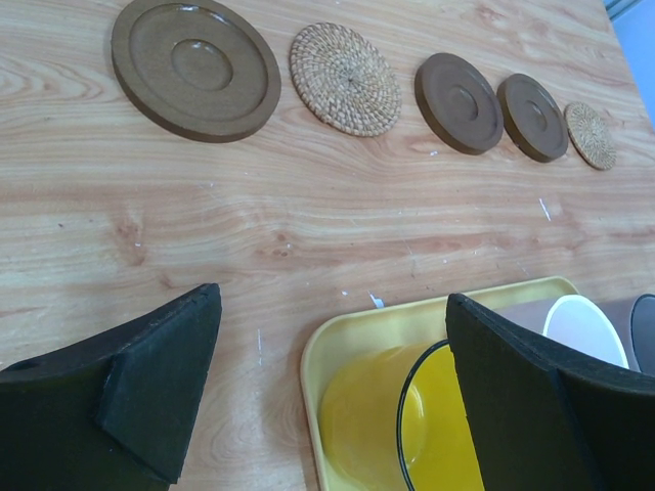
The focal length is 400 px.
the dark brown round wooden coaster @ (535, 125) left/right of gripper - Right.
the woven coaster @ (344, 81) sideways distance from gripper - Right 0.004 m.
the woven coaster @ (344, 81) ahead of fingertips along the gripper's axis - 0.237 m.
